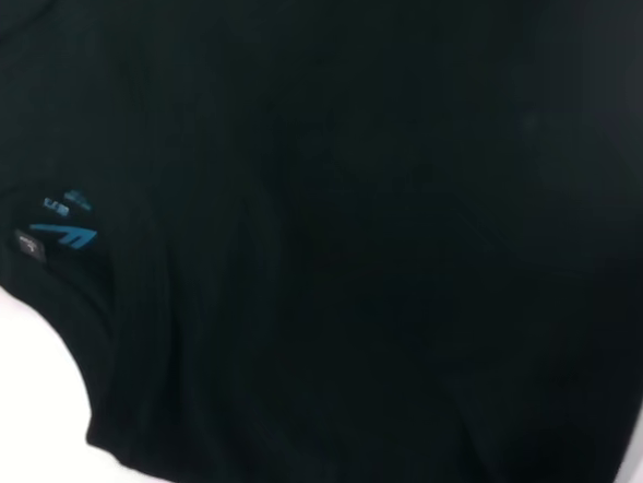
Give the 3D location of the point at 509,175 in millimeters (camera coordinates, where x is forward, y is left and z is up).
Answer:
(208, -59, 21)

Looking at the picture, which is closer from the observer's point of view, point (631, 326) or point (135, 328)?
point (631, 326)

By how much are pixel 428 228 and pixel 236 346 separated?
3.50 inches

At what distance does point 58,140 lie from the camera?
328 millimetres

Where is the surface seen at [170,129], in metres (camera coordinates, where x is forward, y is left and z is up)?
(0.288, 0.066, 0.049)

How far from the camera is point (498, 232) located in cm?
20.8

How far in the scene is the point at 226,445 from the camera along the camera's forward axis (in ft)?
0.825

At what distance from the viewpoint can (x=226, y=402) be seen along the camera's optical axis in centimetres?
25.4

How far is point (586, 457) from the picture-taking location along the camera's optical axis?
0.622 ft

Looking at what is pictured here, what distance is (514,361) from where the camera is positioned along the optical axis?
20.1cm

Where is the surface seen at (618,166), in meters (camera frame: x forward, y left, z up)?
(0.192, -0.085, 0.022)

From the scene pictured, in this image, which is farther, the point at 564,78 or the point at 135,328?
the point at 135,328

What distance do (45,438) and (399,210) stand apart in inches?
7.83

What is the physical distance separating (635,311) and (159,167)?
0.195m

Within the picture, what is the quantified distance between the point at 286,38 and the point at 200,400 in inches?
5.75

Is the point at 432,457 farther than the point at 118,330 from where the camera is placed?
No

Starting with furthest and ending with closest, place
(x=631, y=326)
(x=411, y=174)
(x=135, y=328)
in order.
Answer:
(x=135, y=328) → (x=411, y=174) → (x=631, y=326)

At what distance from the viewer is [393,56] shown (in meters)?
0.235

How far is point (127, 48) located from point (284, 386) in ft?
0.578

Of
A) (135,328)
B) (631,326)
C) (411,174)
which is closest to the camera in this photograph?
(631,326)

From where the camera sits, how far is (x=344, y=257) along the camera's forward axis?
0.774 ft

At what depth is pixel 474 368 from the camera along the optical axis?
20.7cm
